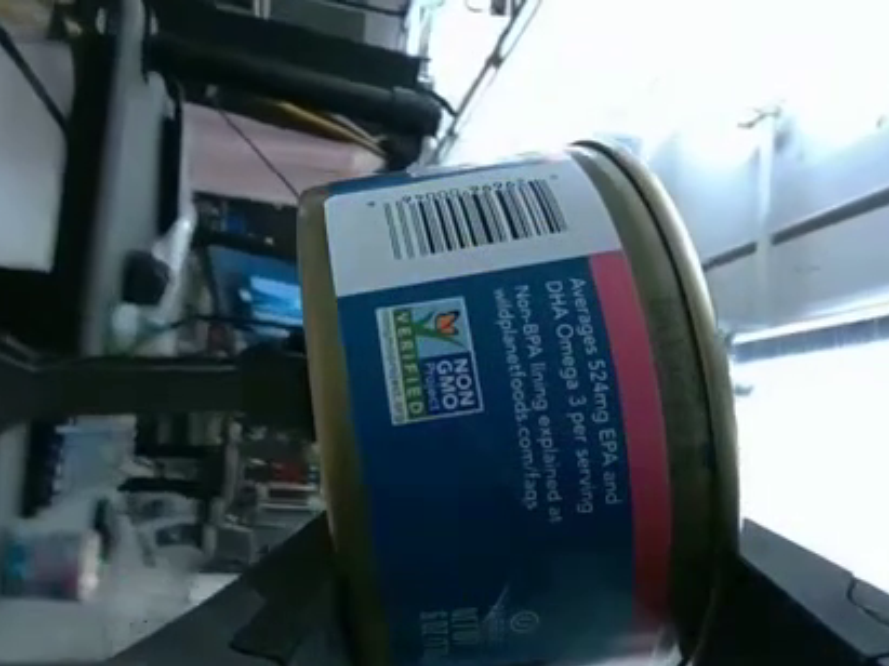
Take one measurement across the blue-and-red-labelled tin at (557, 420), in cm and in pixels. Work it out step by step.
True span: about 4.7 cm
Endpoints: (323, 452), (730, 398)
Span in pixels = sqrt((730 - 323)^2 + (452 - 398)^2) = 411 px
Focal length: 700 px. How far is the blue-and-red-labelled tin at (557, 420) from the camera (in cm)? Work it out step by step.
Distance from the camera = focal length * true span / span in pixels = 700 * 4.7 / 411 = 8.0 cm
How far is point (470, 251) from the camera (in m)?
0.09
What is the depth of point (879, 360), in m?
2.25
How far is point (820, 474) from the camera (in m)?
2.40
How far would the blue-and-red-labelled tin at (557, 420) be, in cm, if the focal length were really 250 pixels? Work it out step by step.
Distance from the camera = focal length * true span / span in pixels = 250 * 4.7 / 411 = 2.9 cm
